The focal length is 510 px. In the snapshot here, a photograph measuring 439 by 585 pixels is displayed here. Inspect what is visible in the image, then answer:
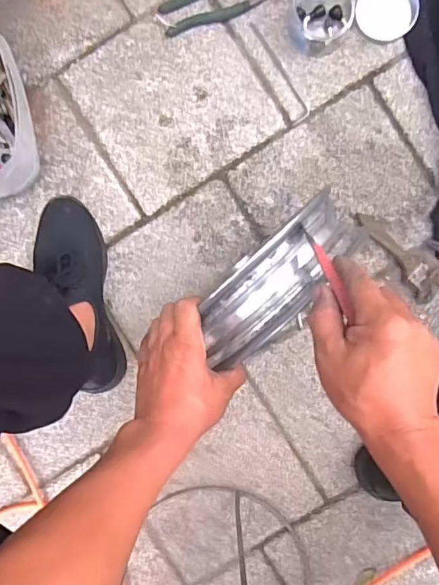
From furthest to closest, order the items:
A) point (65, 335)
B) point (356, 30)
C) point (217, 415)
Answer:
point (356, 30), point (65, 335), point (217, 415)

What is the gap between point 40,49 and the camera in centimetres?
74.6

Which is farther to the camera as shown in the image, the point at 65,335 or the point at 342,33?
the point at 342,33

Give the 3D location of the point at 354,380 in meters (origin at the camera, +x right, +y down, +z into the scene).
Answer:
(0.101, 0.066, 0.388)

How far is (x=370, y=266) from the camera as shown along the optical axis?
0.759 meters

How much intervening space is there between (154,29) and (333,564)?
83.2 cm

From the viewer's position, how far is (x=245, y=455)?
2.526 feet

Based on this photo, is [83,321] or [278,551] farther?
[278,551]

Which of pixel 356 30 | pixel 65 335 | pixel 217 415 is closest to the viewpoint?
pixel 217 415

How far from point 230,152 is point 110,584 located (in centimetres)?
57.5

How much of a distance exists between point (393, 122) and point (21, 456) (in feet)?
2.427

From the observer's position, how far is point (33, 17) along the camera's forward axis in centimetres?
74.6

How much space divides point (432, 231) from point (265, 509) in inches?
18.83

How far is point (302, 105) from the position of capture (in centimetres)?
74.5

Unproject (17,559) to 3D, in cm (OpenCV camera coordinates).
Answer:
(-12.6, 16.6, 31.5)

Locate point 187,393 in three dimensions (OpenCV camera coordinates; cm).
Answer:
(-3.0, 9.3, 46.9)

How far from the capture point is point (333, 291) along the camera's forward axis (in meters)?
0.446

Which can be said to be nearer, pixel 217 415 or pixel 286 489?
pixel 217 415

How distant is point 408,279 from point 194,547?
20.08 inches

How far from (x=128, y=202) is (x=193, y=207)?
0.318 ft

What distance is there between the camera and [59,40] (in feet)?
2.453

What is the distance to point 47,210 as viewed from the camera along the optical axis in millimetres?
730

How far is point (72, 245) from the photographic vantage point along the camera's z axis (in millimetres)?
700
